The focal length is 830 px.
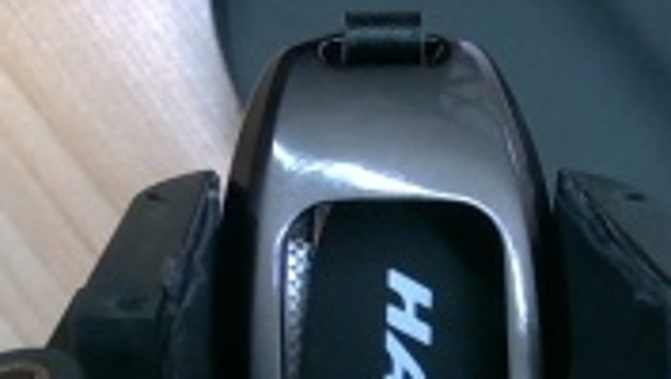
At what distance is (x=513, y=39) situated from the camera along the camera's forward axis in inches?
8.49

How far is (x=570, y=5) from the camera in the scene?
8.57 inches

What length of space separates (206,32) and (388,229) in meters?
0.140

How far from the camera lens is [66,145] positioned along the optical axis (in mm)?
208

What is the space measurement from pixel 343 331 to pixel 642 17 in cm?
16.4

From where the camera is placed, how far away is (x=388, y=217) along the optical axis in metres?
0.089

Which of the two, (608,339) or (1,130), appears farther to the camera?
(1,130)

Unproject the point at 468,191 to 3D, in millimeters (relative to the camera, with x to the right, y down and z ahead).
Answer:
(14, 0, 89)

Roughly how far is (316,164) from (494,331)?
0.085ft

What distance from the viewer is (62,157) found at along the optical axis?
0.681 ft

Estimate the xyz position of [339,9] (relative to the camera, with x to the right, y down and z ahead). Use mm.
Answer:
(1, -47, 218)

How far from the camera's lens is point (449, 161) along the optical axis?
0.091 meters

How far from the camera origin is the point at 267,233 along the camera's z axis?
0.089m

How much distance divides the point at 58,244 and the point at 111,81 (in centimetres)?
4.4

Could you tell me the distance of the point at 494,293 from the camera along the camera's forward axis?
0.087 meters

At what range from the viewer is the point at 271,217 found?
0.089 meters

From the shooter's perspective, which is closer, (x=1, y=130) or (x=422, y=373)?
(x=422, y=373)

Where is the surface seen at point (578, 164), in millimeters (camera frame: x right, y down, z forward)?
(61, -6, 208)
